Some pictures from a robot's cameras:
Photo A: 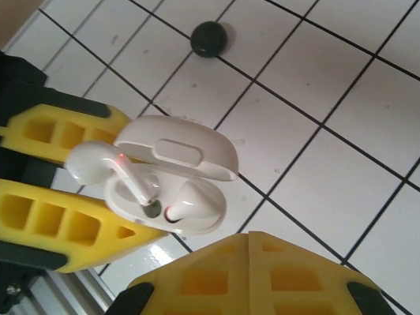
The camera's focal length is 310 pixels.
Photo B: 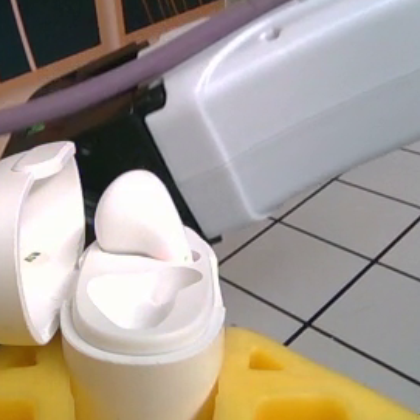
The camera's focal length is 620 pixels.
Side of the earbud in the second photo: left.
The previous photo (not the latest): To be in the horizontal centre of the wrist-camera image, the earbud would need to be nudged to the right.
